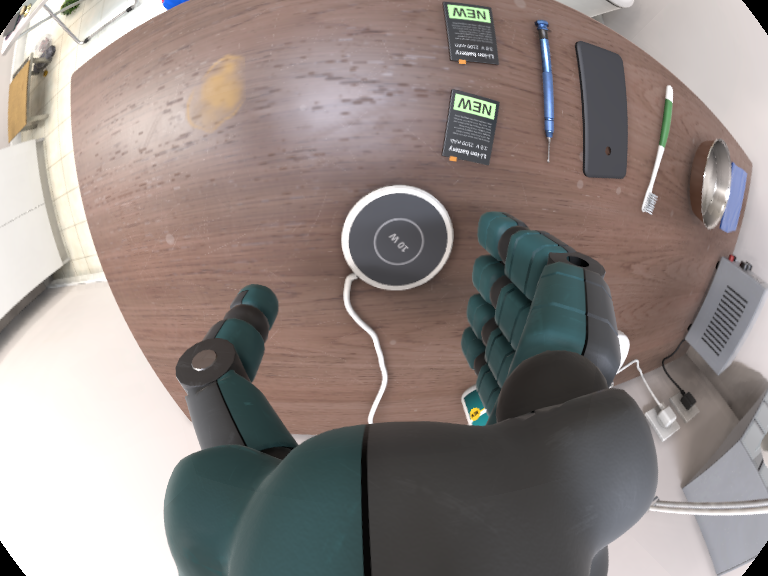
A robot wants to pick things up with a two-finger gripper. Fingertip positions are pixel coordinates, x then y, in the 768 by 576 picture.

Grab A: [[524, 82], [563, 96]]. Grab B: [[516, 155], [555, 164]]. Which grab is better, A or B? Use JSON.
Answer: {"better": "A", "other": "slips"}

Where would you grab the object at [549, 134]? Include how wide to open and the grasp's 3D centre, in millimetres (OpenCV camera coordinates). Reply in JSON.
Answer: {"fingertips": [[531, 87], [557, 92]], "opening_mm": 31, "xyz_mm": [146, -180, 176]}

